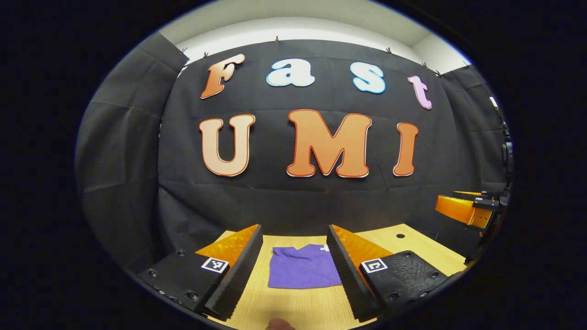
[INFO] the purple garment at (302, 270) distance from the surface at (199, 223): 69.4 cm
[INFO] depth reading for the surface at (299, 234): 72.2 cm
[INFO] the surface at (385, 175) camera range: 61.3 cm
